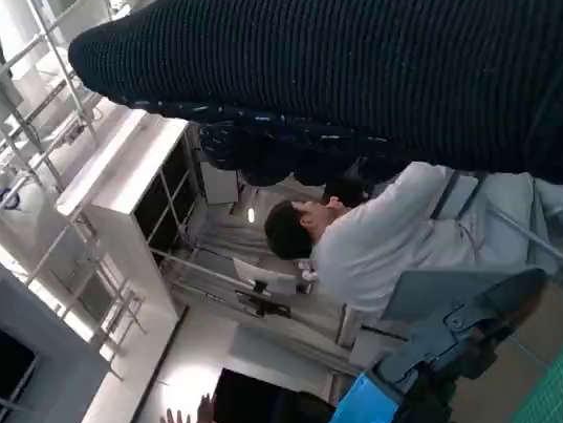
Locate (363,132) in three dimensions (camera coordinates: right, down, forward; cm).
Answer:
(1.4, -1.3, 7.3)

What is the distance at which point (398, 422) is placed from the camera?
0.206 meters

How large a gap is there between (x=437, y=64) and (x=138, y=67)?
0.177 ft

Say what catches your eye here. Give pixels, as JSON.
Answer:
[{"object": "seated person", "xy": [393, 248]}]

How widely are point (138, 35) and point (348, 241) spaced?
40.23 inches

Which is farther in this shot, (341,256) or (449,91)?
(341,256)

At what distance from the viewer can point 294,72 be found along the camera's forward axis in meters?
0.072

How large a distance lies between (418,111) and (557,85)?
0.018m

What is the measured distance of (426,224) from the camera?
108.5cm

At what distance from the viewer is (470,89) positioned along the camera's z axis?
0.064 meters

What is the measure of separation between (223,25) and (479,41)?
4.1 centimetres

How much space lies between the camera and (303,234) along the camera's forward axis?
4.025ft

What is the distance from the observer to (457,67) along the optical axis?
64 mm

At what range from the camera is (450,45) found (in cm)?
6.4

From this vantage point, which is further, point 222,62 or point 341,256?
point 341,256

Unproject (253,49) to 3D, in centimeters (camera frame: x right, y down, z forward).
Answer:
(-0.5, -2.8, 7.3)

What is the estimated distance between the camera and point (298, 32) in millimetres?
71
